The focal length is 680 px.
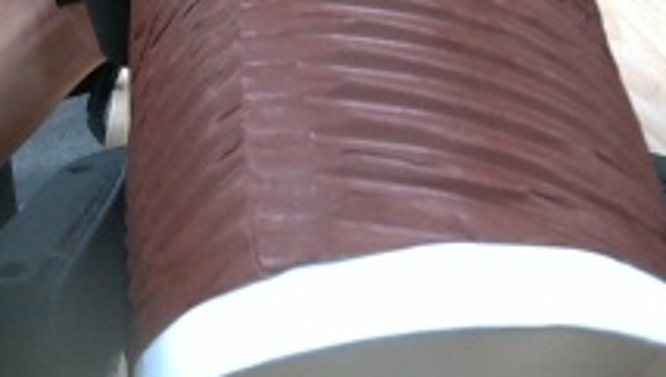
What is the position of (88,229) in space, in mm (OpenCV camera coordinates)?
(-27, 4, 75)

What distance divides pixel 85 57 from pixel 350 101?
25.2cm

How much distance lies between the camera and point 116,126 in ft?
1.125

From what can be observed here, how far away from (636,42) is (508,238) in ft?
0.989

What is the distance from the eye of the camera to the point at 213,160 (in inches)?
2.45

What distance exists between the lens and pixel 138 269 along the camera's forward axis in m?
0.066

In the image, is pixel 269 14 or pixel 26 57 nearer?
pixel 269 14

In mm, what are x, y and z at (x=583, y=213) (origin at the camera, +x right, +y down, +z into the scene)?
(22, 2, 62)

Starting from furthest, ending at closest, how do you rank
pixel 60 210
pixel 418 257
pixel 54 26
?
pixel 54 26 → pixel 60 210 → pixel 418 257

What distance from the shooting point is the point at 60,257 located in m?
0.070

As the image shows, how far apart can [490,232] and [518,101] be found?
0.048 ft

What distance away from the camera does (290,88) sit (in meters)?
0.062

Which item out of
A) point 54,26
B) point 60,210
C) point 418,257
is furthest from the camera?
point 54,26

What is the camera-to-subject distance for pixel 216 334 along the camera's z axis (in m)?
0.055

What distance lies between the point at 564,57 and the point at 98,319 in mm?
58

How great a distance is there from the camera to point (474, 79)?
0.063 metres

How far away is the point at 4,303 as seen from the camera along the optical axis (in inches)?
2.55

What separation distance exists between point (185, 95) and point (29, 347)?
29 mm

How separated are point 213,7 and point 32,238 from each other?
32 millimetres

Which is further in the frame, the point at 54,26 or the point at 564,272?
the point at 54,26

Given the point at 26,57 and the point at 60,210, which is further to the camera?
the point at 26,57

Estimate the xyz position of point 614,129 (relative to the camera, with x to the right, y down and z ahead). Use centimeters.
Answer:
(2.9, -0.6, 7.1)

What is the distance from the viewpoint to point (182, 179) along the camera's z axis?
64mm
